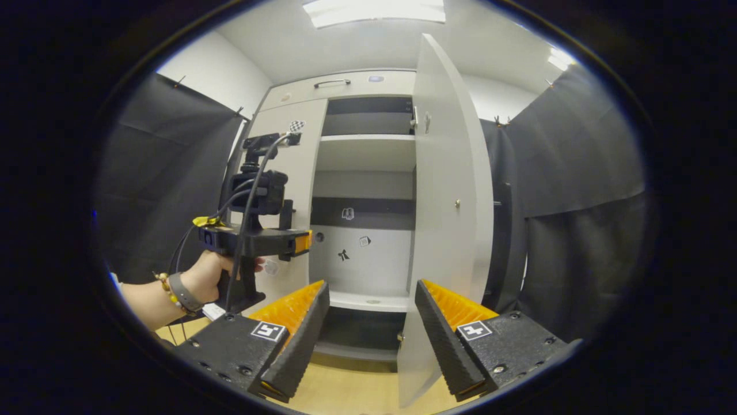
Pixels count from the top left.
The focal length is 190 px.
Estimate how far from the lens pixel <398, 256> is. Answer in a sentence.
In this image, the depth of pixel <398, 256> is roughly 66.5 centimetres.
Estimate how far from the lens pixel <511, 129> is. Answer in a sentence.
In this image, the depth of pixel <511, 129> is roughly 86.8 centimetres.
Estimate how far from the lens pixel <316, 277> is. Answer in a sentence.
In this image, the depth of pixel <316, 277> is roughly 70.1 centimetres.
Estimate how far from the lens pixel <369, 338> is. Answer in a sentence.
In this image, the depth of pixel <369, 338> is roughly 55.7 centimetres.
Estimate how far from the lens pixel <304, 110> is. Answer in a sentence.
In this image, the depth of pixel <304, 110> is roughly 43.0 centimetres.
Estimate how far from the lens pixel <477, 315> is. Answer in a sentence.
In this image, the depth of pixel <477, 315> is roughly 7.6 centimetres.
